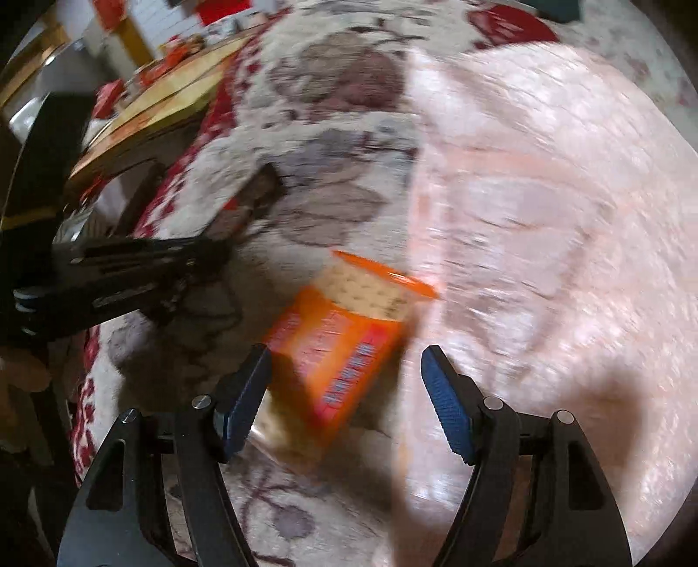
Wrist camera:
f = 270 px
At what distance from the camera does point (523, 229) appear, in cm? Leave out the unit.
8.3
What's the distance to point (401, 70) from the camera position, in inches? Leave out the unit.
8.4
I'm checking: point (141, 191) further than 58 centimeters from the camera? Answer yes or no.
No.
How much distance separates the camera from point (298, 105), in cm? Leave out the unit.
27.2
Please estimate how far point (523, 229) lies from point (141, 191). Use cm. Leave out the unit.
40.0
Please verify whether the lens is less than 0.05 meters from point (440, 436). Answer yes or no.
No.
